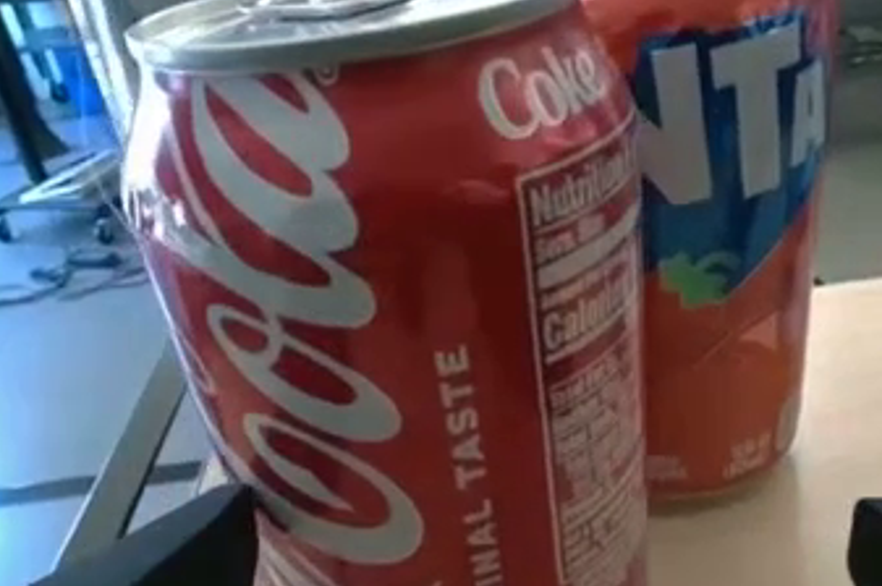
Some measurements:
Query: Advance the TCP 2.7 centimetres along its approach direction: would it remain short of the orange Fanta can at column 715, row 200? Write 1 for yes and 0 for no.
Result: 1
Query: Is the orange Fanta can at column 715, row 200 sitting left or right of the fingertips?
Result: Right
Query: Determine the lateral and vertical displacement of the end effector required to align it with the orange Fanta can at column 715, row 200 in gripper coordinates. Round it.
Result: Right 3 centimetres; up 3 centimetres
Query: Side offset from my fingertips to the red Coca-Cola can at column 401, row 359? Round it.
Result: Left 2 centimetres
